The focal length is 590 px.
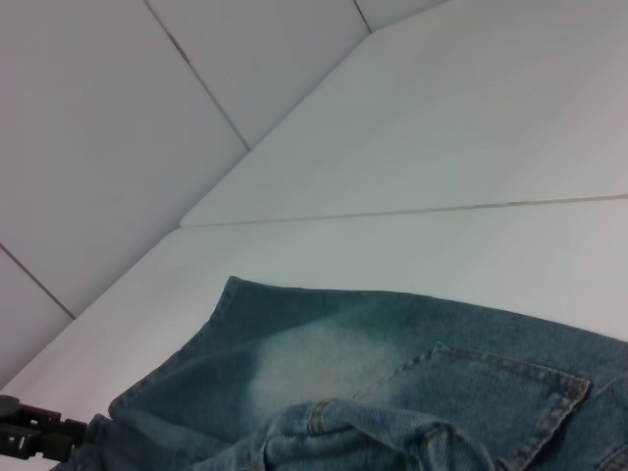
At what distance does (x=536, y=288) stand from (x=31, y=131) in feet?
2.227

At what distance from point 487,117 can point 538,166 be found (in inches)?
5.59

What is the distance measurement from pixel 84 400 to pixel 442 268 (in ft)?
1.283

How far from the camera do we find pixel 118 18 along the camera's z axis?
84.6 centimetres

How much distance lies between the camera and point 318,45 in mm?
1089

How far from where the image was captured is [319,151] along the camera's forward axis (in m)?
0.820

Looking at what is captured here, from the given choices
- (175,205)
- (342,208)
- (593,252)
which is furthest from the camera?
(175,205)

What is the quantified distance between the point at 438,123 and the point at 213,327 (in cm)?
33.5

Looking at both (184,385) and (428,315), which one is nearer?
(428,315)

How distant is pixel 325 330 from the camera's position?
461 millimetres

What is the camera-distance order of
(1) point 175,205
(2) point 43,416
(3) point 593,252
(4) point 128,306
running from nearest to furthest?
(3) point 593,252
(2) point 43,416
(4) point 128,306
(1) point 175,205

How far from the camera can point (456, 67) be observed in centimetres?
78.4

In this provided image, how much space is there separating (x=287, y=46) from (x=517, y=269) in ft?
2.483

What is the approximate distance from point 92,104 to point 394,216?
50.4 centimetres

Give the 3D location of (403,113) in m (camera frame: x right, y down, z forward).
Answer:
(0.107, -0.158, 0.757)

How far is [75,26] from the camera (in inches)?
31.92

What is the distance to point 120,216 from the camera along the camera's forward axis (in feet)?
2.854

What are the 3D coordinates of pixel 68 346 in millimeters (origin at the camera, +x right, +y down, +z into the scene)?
(-316, 138, 754)

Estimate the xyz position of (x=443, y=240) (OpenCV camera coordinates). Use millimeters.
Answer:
(99, 3, 477)

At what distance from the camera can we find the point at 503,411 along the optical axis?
307 millimetres

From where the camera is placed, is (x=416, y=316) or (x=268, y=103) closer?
(x=416, y=316)

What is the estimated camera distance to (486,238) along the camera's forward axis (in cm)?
44.8
